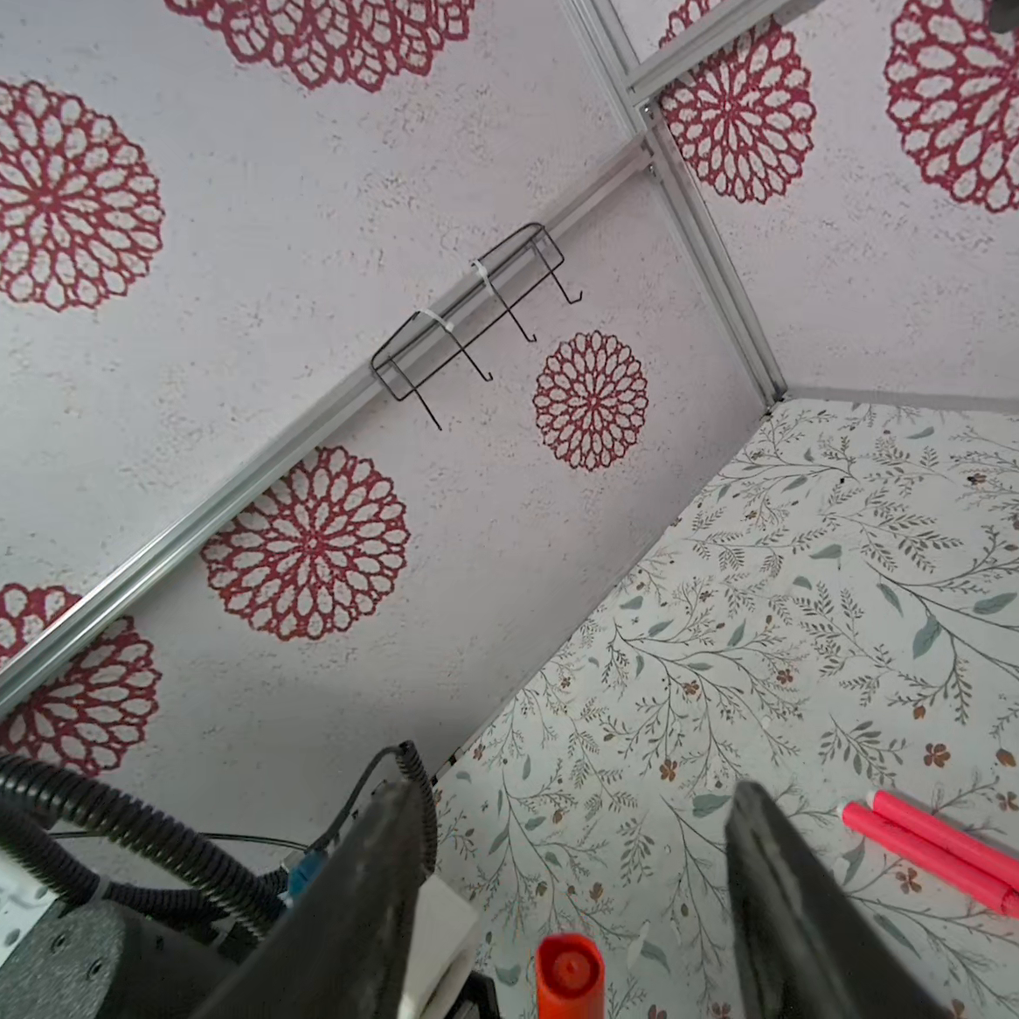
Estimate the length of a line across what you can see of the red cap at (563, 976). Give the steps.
Actual size ≈ 1.6 cm
Edges: (537, 976), (604, 976)
Apparent size = 604 − 537 = 67 px
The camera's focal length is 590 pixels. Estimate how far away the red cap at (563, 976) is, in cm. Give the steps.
Distance = focal length × actual size ÷ apparent size = 590 × 1.6 ÷ 67 = 14.1 cm
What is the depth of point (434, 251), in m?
0.650
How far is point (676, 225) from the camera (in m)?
0.779
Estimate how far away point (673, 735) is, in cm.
53.0
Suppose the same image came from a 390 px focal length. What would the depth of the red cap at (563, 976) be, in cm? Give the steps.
Distance = focal length × actual size ÷ apparent size = 390 × 1.6 ÷ 67 = 9.3 cm
